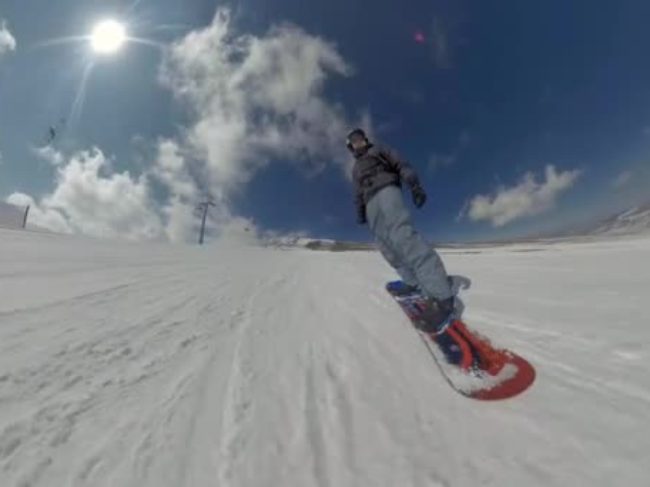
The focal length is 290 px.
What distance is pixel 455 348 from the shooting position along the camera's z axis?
6.54 feet

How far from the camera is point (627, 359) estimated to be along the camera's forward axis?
1470 millimetres

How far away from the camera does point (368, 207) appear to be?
3145 millimetres

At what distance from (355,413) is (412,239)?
179cm

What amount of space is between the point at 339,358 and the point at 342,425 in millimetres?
661

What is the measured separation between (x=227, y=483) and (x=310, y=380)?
715 mm

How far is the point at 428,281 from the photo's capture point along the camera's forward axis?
2.63 m

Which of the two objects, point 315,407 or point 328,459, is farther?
point 315,407

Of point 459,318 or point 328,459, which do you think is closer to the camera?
point 328,459

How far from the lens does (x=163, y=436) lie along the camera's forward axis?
48.2 inches

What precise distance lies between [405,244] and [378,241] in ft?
2.38

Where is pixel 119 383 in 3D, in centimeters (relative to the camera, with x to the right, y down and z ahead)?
(-107, 74, 159)

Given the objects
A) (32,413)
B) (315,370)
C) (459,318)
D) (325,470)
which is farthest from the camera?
(459,318)

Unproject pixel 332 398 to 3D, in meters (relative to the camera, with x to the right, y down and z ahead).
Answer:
(0.06, 0.82, 1.52)

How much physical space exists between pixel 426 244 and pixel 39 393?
9.02 ft

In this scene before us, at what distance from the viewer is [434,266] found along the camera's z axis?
2622 mm

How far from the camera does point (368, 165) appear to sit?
3.18 metres

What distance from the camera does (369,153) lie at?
3292mm

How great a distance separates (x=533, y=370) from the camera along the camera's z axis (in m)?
1.56

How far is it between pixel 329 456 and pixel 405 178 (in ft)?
8.94

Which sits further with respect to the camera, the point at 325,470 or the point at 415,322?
the point at 415,322

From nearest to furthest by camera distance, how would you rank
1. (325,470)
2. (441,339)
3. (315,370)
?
(325,470)
(315,370)
(441,339)

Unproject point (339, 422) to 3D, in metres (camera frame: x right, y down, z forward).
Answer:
(0.08, 0.83, 1.33)
